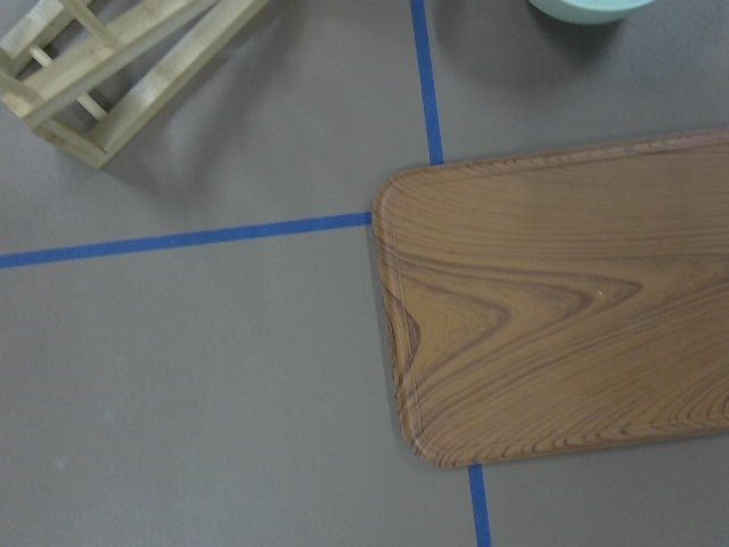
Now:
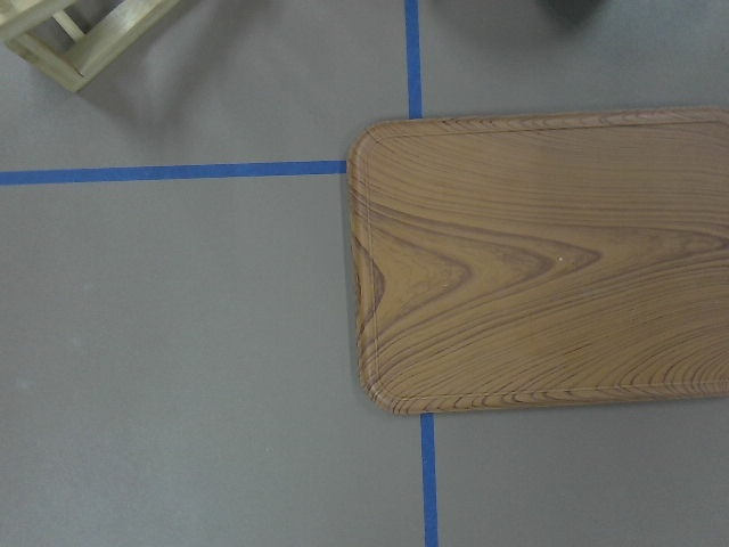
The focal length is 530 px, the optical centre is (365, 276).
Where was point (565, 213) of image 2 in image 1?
[599, 246]
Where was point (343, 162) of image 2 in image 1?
[367, 214]
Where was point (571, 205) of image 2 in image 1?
[604, 238]
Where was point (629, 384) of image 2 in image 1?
[686, 418]
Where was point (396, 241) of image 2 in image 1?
[429, 288]
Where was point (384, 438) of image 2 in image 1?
[433, 494]
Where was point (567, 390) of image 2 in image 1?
[622, 429]
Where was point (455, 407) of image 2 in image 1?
[504, 456]
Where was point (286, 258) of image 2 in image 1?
[318, 314]
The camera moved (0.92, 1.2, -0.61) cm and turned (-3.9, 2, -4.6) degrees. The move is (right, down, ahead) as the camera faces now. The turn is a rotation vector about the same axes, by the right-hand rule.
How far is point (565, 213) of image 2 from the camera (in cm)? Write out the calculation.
Same point in image 1: (599, 246)
Lens distortion: small
Corrected for the turn = (599, 246) rotated by (3.9, -2, 4.6) degrees = (581, 228)
Parallax in x = 581 - 565 = 16 px
Pixels from centre = 581 - 365 = 216 px
Depth = (focal length * move right - pixels from centre * move ahead) / parallax = (530 * 0.92 - 216 * (-0.61)) / 16 = (487.6 - (-131.76)) / 16 = 619.36 / 16 = 38.7 cm
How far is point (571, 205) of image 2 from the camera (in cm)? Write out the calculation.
Same point in image 1: (604, 238)
Lens distortion: small
Corrected for the turn = (604, 238) rotated by (3.9, -2, 4.6) degrees = (587, 221)
Parallax in x = 587 - 571 = 16 px
Pixels from centre = 587 - 365 = 222 px
Depth = (focal length * move right - pixels from centre * move ahead) / parallax = (530 * 0.92 - 222 * (-0.61)) / 16 = (487.6 - (-135.42)) / 16 = 623.02 / 16 = 38.9 cm
